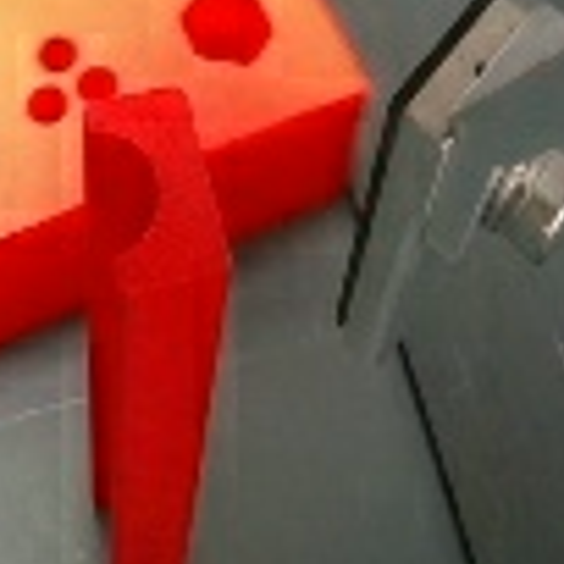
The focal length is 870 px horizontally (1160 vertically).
Say whether pixel column 30, row 450 is located less than 48 cm from the camera that shot this. Reply YES or NO. -> YES
Say whether pixel column 41, row 124 is located less than 20 cm from the camera that shot this. Reply YES or NO. -> NO
Say whether pixel column 312, row 279 is located less than 60 cm from the camera that shot this. Reply YES or NO. -> YES
Say whether pixel column 113, row 52 is located less than 50 cm from the camera that shot this. Reply YES or NO. -> YES
Say whether pixel column 185, row 340 is located less than 33 cm from the camera that shot this. Reply YES or NO. -> YES
Say whether pixel column 107, row 251 is located less than 10 cm from the camera that shot this. Reply YES or NO. -> NO
What's the distance to pixel column 58, row 24 from the camera position? In cm, please. Answer in a sentence. -> Along the camera's viewing axis, pixel column 58, row 24 is 32.9 cm out.
If you stretched a string from pixel column 185, row 340 straight to pixel column 107, row 251, how long would it be? In cm, please. Answer in a sentence. -> Pixel column 107, row 251 lies at a distance from pixel column 185, row 340 of about 3.5 cm.
